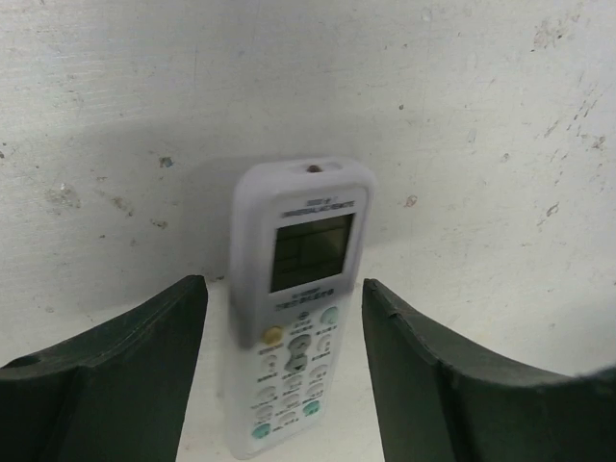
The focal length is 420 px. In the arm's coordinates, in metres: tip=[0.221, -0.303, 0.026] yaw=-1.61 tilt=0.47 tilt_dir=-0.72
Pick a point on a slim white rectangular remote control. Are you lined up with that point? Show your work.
Slim white rectangular remote control: at (295, 318)
Spot straight below the gripper: (282, 283)
Error right in the image ≈ 0.004 m
Error up in the image ≈ -0.013 m
Image right, in the arm's axes = (cos(yaw), sin(yaw)) = (cos(-1.61), sin(-1.61)) = (-0.039, -0.999)
Image up, in the arm's axes = (-sin(yaw), cos(yaw)) = (0.999, -0.039)
Move = error right * image right + error up * image up = 0.004 * (-0.039, -0.999) + (-0.013) * (0.999, -0.039) = (-0.013, -0.003) m
Target = tip + move = (0.221, -0.303) + (-0.013, -0.003) = (0.208, -0.306) m
Distance to move = sqrt((-0.013)^2 + (-0.003)^2) = 0.013 m
Lined up (within 0.02 m)? 0.013 < 0.02, so yes
